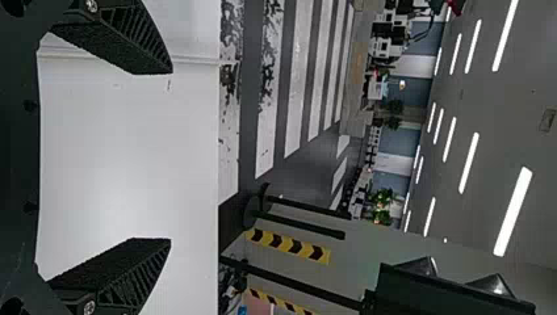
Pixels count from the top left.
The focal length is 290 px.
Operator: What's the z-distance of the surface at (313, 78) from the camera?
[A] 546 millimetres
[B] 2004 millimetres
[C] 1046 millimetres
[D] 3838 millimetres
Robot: [D]
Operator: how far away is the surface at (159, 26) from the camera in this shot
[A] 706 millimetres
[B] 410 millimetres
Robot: [B]
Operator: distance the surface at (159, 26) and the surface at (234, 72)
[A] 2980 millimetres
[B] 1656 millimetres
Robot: [B]
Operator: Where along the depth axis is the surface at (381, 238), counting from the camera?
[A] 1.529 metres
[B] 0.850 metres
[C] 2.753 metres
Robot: [C]
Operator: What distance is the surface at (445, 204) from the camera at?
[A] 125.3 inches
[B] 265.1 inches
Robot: [B]
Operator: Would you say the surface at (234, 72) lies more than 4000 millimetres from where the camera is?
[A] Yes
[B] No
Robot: [B]
